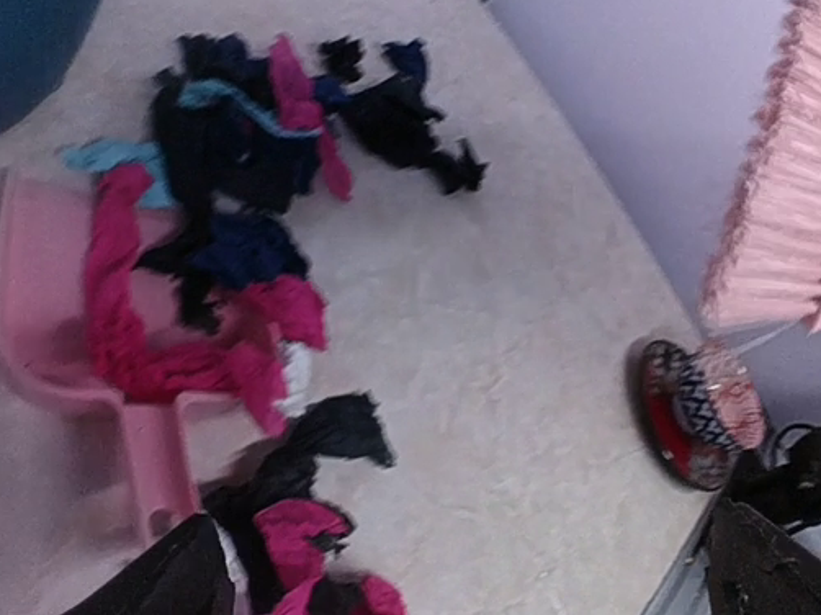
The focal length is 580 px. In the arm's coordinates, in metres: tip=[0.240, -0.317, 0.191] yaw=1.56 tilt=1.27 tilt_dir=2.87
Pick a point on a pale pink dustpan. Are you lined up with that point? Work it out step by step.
Pale pink dustpan: at (36, 318)
Where the gripper would land if lowered vertically: (198, 603)
Gap right in the picture ≈ -0.105 m
Gap up in the picture ≈ 0.100 m
Picture right, in the arm's axes = (cos(yaw), sin(yaw)) = (cos(1.56), sin(1.56)) = (0.011, 1.000)
Picture up, in the arm's axes = (-sin(yaw), cos(yaw)) = (-1.000, 0.011)
Move = gap right × picture right + gap up × picture up = -0.105 × (0.011, 1.000) + 0.100 × (-1.000, 0.011) = (-0.101, -0.104) m
Target = tip + move = (0.240, -0.317) + (-0.101, -0.104) = (0.139, -0.421) m
Distance to move = √((-0.101)² + (-0.104)²) = 0.145 m
Lined up (within 0.02 m)? 0.145 ≥ 0.02, so no
